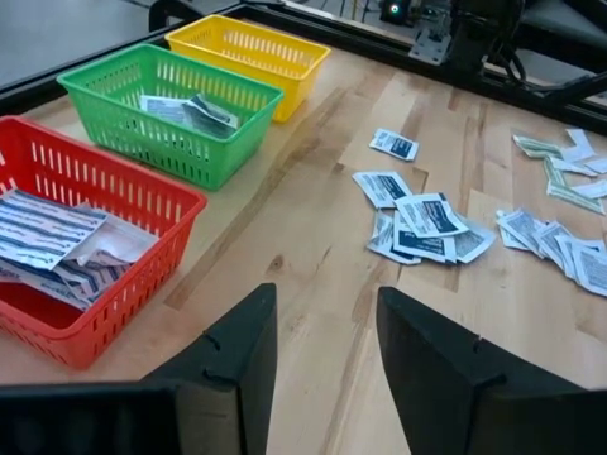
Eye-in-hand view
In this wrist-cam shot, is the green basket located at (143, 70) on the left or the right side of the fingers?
left
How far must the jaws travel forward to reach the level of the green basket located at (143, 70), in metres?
0.324 m
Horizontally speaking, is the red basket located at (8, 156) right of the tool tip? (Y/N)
N
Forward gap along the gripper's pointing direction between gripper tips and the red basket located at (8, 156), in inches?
6.7 in
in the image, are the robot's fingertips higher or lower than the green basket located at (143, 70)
lower
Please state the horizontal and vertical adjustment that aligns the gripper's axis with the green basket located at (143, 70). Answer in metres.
0.156 m to the left / 0.067 m up
